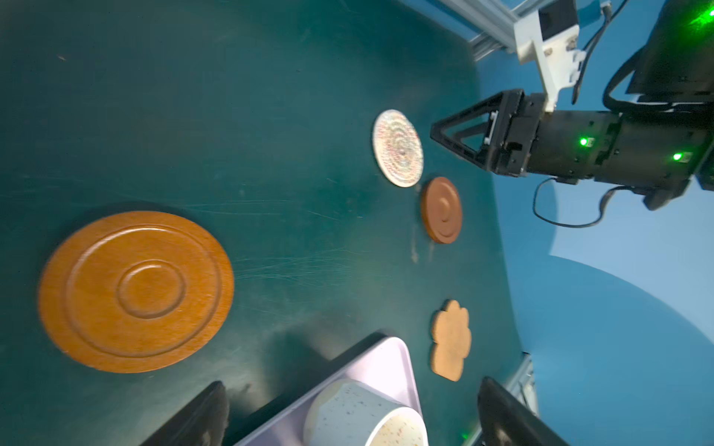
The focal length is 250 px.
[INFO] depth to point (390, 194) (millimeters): 358
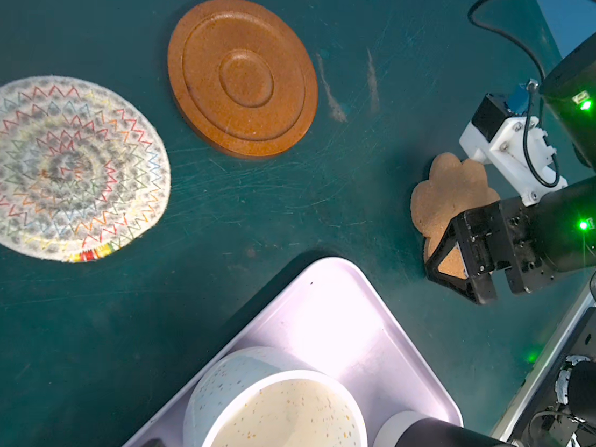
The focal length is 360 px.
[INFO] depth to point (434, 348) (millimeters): 322
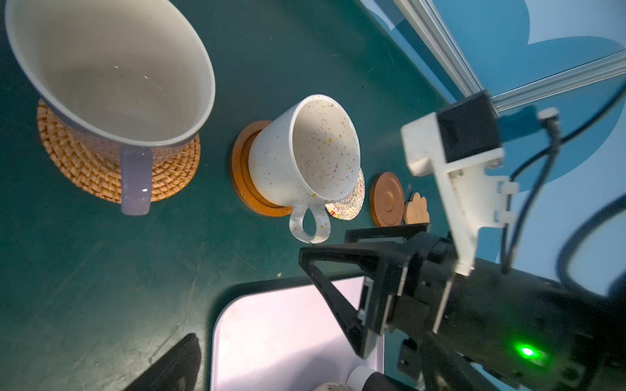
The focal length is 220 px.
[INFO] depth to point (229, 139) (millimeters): 238
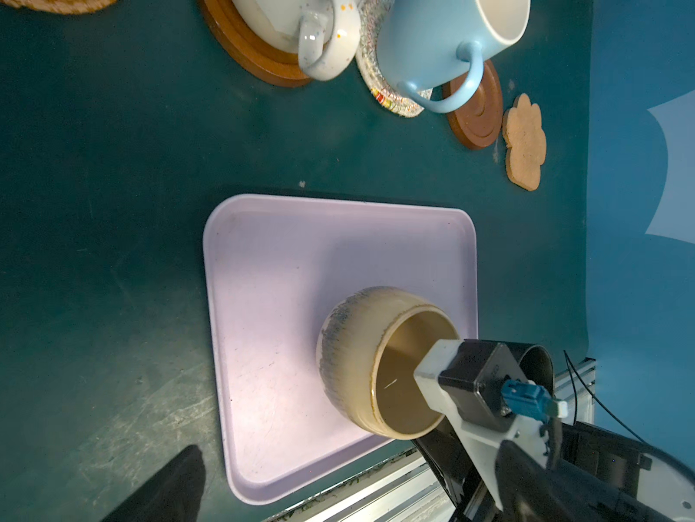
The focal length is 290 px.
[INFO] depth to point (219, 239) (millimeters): 209
